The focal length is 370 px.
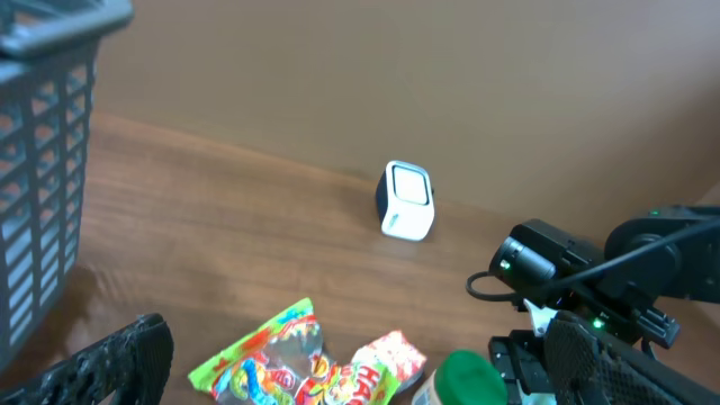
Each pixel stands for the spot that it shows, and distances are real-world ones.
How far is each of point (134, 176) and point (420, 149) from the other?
50.6cm

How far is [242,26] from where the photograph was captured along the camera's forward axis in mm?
578

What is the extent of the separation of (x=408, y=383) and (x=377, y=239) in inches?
10.43

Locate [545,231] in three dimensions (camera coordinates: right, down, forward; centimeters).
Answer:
(16.6, 2.6, 33.0)

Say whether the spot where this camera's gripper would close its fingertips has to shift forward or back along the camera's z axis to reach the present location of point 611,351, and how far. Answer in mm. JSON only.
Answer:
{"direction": "back", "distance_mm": 21}

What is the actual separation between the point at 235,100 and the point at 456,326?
0.524 metres

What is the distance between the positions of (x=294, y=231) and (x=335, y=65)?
0.962ft

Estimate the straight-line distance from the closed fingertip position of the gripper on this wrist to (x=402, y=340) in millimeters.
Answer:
364

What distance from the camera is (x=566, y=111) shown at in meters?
0.725

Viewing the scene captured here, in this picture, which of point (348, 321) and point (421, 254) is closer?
point (348, 321)

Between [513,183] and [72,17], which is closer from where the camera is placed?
[72,17]

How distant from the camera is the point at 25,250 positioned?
23.9cm

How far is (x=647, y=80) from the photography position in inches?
27.53

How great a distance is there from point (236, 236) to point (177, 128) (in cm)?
29.2

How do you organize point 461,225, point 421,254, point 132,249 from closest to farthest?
point 132,249, point 421,254, point 461,225

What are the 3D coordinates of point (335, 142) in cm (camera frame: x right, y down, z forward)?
(-5.1, -11.9, 71.8)

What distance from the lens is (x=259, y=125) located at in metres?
0.682

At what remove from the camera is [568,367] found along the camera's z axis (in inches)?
3.25

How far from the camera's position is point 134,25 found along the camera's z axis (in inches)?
22.20

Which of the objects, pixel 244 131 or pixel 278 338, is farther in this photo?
pixel 244 131

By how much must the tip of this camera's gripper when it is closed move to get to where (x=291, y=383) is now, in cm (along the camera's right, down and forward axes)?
(-6.0, 12.4, 22.2)

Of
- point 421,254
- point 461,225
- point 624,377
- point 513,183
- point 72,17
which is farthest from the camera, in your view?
point 513,183

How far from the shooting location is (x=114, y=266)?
0.409 meters

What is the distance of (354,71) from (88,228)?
1.502ft

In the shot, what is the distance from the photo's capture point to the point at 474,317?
549 mm

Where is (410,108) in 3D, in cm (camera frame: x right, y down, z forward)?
(9.1, -17.8, 68.9)

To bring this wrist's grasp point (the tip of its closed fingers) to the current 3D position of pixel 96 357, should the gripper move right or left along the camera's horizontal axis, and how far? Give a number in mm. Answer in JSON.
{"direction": "left", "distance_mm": 50}
